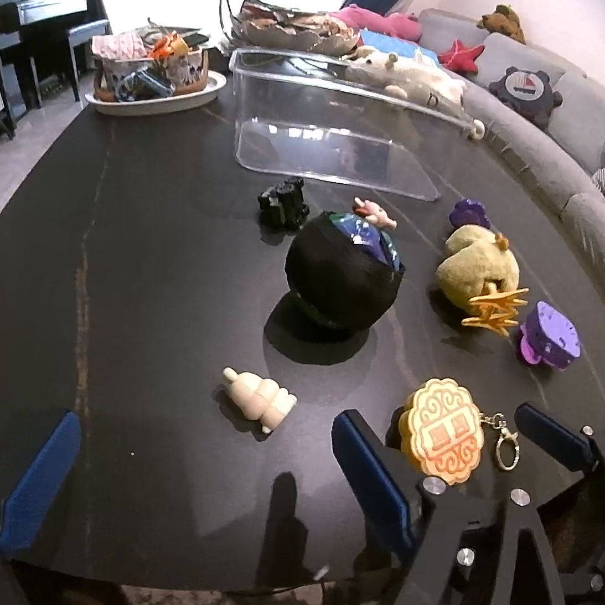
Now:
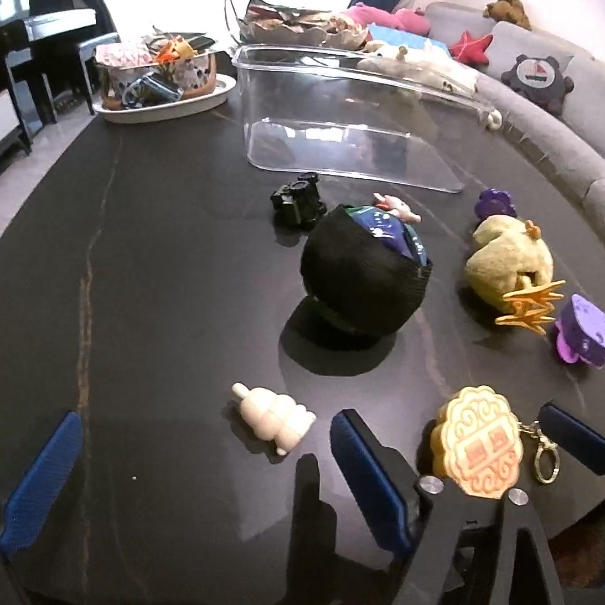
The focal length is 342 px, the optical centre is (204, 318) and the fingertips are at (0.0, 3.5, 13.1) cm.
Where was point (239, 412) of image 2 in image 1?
[229, 394]
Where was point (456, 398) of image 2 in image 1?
[423, 388]
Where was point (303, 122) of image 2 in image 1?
[290, 123]
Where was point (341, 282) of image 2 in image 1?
[323, 283]
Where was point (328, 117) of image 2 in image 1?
[314, 120]
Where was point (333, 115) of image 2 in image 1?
[319, 118]
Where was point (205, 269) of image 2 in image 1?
[195, 264]
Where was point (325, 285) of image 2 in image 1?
[307, 284]
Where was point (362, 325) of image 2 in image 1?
[339, 320]
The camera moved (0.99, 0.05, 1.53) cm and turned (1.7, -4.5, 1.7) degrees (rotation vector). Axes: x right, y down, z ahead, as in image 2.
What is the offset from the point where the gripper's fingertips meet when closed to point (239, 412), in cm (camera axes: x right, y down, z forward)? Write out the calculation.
In image 1: (229, 394)
Lens distortion: small
Without the rotation = (229, 394) rotated by (-1.7, 4.5, -1.7) degrees = (259, 404)
Parallax in x = 259 - 239 = 20 px
Pixels from centre = 259 - 204 = 55 px
Depth = (focal length × move right - pixels from centre × move ahead) / parallax = (342 × 0.99 - 55 × 1.53) / 20 = (338.58 - 84.15) / 20 = 254.43 / 20 = 12.7 cm
Right of the camera = (x - centre x) × depth / focal length = (239 - 204) × 12.7 / 342 = 1.3 cm
Down from the camera = (y - centre y) × depth / focal length = (412 - 318) × 12.7 / 342 = 3.5 cm
Offset = (right, down, depth) - fingertips = (1.3, 3.5, 12.7) - (0.0, 3.5, 13.1) = (1.3, 0.0, -0.4) cm
If I closed now, would that point be between the fingertips? yes
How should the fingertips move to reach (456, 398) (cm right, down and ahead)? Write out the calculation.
In image 1: (423, 388)
Lens distortion: too large to triangulate
Depth ≈ 11.6 cm
Right of the camera ≈ 11.0 cm
Down from the camera ≈ 3.5 cm
Offset = (right, down, depth) - fingertips = (11.0, 3.5, 11.6) - (0.0, 3.5, 13.1) = (11.0, 0.0, -1.5) cm
If I closed now, would that point be between the fingertips? no
